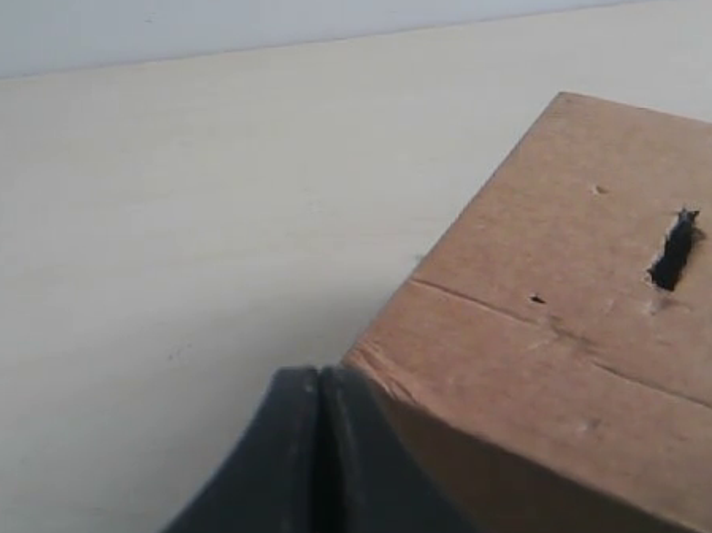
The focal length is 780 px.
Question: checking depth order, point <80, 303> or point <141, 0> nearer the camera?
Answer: Point <80, 303> is closer.

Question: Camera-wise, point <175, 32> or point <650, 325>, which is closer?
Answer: point <650, 325>

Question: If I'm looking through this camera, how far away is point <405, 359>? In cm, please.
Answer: It's roughly 20.9 cm from the lens.

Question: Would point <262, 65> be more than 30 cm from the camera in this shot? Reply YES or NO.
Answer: YES

